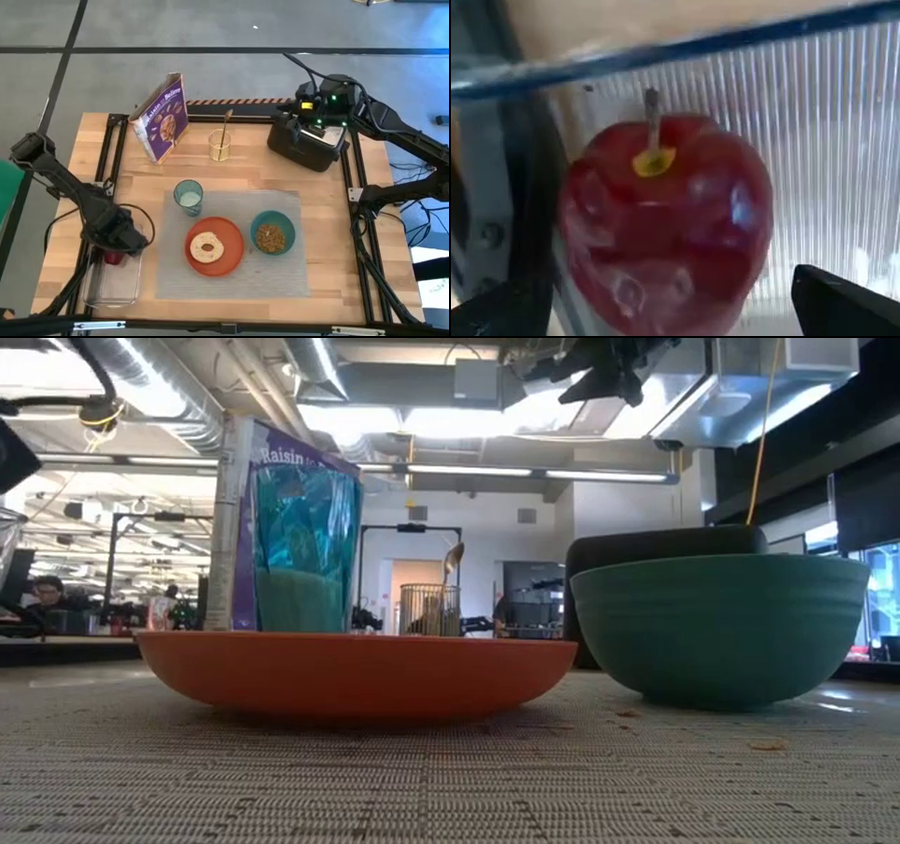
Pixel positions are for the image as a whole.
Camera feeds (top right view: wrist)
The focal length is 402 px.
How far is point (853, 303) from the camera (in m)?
0.080
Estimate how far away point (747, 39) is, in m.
0.135
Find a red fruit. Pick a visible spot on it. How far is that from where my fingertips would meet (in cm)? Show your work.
Where the fingertips would meet: at (671, 279), depth ≈ 11.0 cm
Red fruit: at (666, 235), depth ≈ 11.4 cm
Forward = object depth - fingertip depth = 11.4 - 11.0 = 0.4 cm
Right of the fingertips ≈ -0.1 cm
Down from the fingertips ≈ -1.2 cm
Distance = √(forward² + right² + down²) = √(0.4² + (-0.1)² + (-1.2)²) = 1.3 cm
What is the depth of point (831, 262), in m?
0.177
